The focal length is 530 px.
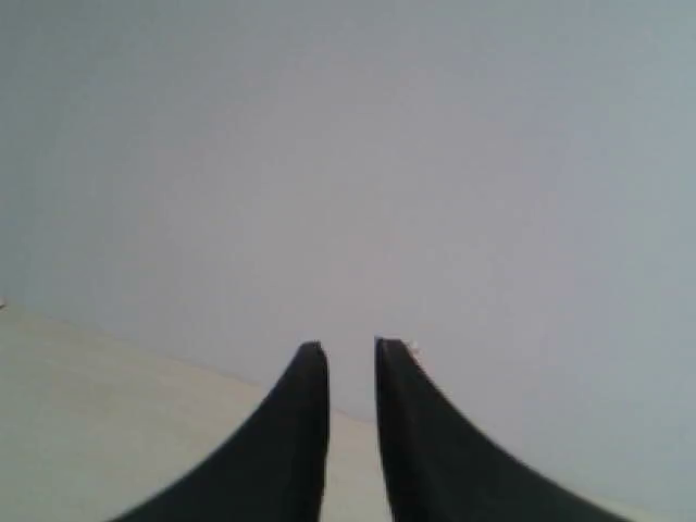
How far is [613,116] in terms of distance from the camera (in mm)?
602

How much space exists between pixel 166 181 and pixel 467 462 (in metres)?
0.621

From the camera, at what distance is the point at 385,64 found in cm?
59.4

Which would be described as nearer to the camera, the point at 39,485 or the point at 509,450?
the point at 39,485

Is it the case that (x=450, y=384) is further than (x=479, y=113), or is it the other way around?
(x=450, y=384)

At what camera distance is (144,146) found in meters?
0.629

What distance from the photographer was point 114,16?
58.9 cm

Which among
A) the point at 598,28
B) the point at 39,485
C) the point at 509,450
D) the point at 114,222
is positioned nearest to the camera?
the point at 39,485

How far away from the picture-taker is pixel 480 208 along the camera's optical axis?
25.08 inches

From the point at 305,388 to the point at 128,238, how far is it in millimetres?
626

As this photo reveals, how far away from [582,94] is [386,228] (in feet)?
0.864

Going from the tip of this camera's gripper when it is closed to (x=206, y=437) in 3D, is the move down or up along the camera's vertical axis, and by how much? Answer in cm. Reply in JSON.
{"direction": "down", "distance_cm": 18.8}

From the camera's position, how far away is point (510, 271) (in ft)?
2.161

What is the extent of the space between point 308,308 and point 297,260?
66 millimetres

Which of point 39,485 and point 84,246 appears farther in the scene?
point 84,246

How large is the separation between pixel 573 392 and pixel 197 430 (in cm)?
47.5

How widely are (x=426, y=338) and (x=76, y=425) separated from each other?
1.331 feet

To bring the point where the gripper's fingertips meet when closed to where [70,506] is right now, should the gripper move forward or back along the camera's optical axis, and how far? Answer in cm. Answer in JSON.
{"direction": "forward", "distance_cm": 33.1}

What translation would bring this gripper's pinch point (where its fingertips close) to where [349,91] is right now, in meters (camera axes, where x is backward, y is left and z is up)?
(-0.483, -0.003, 0.195)

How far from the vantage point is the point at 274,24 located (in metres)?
0.585

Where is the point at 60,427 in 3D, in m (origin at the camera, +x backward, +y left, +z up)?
(-0.528, 0.278, -0.187)

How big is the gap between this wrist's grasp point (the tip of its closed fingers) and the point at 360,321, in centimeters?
57.1

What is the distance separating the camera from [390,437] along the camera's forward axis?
0.313ft

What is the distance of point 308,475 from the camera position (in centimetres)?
7.5

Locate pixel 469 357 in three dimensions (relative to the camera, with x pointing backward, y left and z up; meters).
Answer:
(-0.696, -0.160, -0.156)

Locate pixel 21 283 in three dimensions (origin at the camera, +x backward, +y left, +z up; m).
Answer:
(-0.686, 0.411, -0.059)

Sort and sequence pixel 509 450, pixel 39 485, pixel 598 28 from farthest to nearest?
1. pixel 509 450
2. pixel 598 28
3. pixel 39 485
